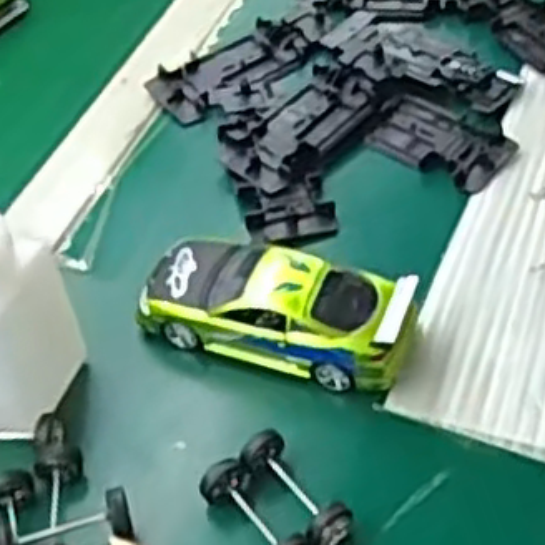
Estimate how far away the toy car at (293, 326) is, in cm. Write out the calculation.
Edges: (145, 282), (409, 342)
Physical size ≈ 12.7 cm
Apparent size = √((409 - 145)² + (342 - 282)²) = 271 px
Focal length ≈ 1070 px
Distance = focal length × physical size / apparent size = 1070 × 12.7 / 271 = 50.1 cm
